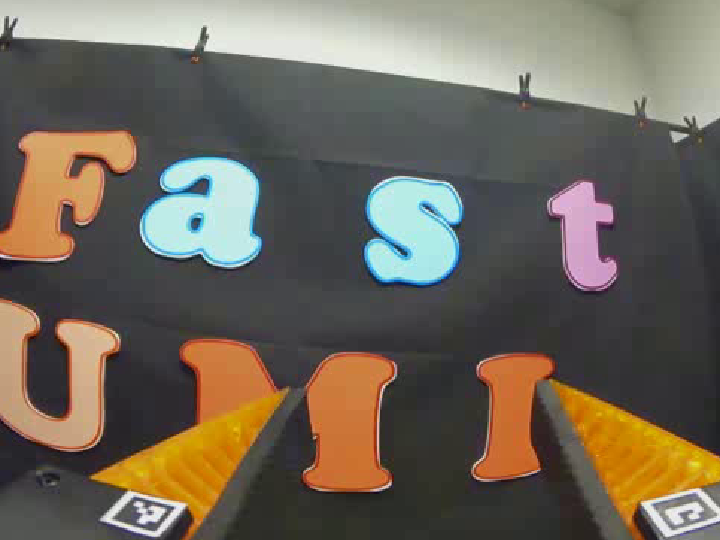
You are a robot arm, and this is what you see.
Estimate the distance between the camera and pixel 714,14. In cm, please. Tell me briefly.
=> 128.6 cm, roughly.
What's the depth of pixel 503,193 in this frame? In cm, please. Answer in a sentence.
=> It's 85.2 cm away.
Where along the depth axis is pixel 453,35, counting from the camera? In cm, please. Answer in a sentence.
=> The camera is 150.0 cm from pixel 453,35.
